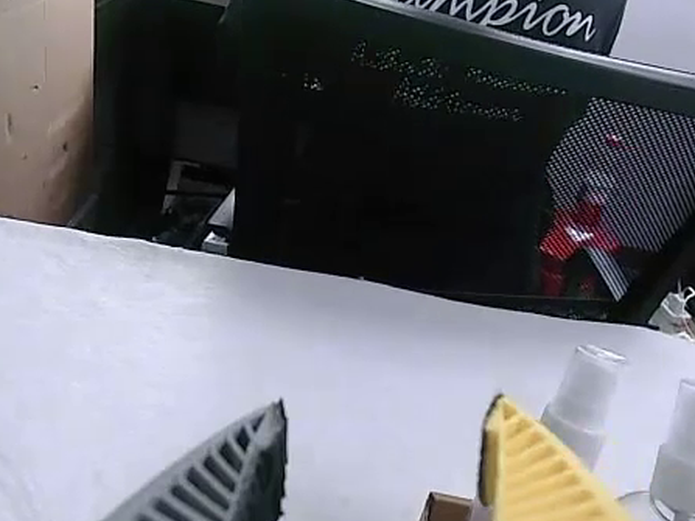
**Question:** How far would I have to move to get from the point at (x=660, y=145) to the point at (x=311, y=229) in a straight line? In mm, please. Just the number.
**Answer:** 320

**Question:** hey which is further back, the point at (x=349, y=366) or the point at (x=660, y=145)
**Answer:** point at (x=660, y=145)

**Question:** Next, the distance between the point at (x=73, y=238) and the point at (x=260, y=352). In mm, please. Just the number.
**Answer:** 184

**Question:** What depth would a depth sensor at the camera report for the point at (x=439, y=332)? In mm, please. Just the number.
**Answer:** 516

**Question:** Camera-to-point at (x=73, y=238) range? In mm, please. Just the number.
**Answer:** 526

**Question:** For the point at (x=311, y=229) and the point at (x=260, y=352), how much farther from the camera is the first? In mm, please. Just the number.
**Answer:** 245

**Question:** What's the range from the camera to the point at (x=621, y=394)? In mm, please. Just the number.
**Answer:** 491

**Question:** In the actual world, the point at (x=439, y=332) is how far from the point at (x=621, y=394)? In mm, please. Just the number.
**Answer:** 132

